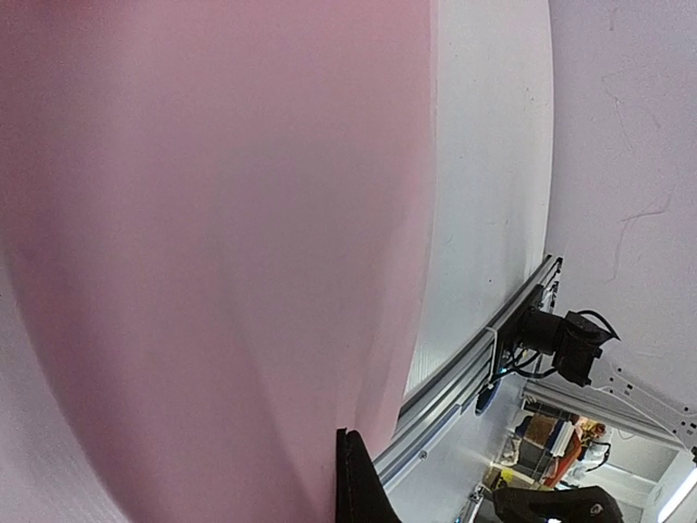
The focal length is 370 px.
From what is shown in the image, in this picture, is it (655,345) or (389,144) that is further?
(655,345)

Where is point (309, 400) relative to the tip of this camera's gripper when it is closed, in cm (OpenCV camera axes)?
(-1.9, 4.3, 13.5)

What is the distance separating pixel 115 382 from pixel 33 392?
0.125 feet

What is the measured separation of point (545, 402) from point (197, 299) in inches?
32.72

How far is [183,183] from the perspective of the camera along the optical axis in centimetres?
14.1

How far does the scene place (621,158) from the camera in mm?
485

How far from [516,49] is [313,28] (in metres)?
0.331

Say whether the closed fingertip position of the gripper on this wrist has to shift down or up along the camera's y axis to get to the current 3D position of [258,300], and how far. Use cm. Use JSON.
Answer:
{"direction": "up", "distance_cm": 2.9}

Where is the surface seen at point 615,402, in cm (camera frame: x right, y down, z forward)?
(59.1, 31.6, 59.6)

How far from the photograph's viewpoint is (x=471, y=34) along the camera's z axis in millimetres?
283

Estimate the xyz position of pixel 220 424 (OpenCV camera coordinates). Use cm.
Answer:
(-6.4, 9.2, 18.0)

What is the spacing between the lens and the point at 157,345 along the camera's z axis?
5.75 inches

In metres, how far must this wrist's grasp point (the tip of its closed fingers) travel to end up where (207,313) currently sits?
0.096

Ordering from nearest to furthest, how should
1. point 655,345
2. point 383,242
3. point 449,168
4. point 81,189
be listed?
point 81,189
point 383,242
point 449,168
point 655,345

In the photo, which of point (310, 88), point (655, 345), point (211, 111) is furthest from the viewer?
point (655, 345)

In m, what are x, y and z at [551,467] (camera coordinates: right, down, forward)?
(0.612, 0.614, 0.827)

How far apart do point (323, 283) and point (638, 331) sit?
2.216 feet

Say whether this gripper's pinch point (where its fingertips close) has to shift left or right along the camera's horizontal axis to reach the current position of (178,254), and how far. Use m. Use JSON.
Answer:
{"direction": "left", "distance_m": 0.068}

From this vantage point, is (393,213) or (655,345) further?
(655,345)

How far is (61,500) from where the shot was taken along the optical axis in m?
0.118

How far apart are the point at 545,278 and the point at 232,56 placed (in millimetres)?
620

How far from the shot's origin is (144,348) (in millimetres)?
142

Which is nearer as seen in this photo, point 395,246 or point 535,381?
point 395,246

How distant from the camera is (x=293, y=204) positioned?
0.605 feet

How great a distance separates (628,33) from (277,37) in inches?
24.16

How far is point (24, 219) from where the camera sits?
9.8cm

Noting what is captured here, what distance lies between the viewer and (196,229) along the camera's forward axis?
150 mm
